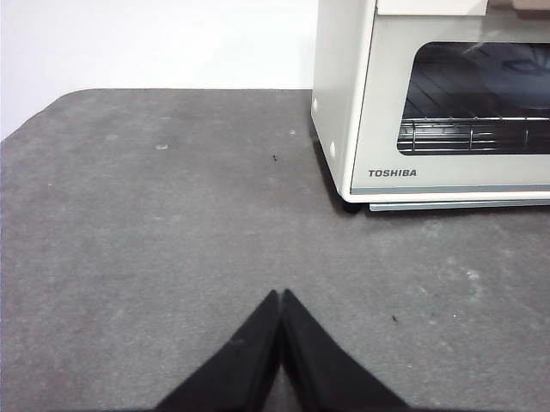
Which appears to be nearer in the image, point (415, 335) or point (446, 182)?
point (415, 335)

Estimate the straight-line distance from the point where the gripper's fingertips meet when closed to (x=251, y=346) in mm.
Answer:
30

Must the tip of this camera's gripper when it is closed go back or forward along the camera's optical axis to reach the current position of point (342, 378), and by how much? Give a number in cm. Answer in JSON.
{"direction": "back", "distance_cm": 4.1}

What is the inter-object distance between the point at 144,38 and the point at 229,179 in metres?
0.37

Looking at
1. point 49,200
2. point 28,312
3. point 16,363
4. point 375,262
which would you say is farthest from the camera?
point 49,200

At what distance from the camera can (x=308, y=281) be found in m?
0.30

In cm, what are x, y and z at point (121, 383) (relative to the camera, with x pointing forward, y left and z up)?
(23.0, 9.4, -10.4)

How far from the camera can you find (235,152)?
1.617 feet

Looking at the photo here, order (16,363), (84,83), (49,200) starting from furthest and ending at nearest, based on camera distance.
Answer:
(84,83) > (49,200) > (16,363)

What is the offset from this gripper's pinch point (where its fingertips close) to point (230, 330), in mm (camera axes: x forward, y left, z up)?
(140, 35, -54)

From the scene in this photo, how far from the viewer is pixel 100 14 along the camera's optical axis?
627 millimetres

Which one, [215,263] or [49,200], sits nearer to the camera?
[215,263]

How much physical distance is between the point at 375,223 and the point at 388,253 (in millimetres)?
43

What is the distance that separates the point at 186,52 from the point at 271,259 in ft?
1.59

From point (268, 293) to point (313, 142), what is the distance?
28.5cm

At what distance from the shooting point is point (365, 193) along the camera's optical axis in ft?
1.14

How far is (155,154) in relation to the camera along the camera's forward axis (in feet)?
1.58

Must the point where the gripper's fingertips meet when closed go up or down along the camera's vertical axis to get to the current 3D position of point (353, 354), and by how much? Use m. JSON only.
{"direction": "down", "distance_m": 0.065}

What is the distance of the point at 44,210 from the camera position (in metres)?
0.38

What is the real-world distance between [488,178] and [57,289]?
365mm

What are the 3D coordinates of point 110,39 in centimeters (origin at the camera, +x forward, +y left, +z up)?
(64.8, 28.2, 27.7)

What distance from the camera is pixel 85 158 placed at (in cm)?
47.3

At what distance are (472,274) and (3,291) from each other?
358mm

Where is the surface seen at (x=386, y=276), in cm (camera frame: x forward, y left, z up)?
(30.8, -8.3, -5.5)

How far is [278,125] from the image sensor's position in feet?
1.87

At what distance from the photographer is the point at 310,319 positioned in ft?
0.35

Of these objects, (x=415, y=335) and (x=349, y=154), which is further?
(x=349, y=154)
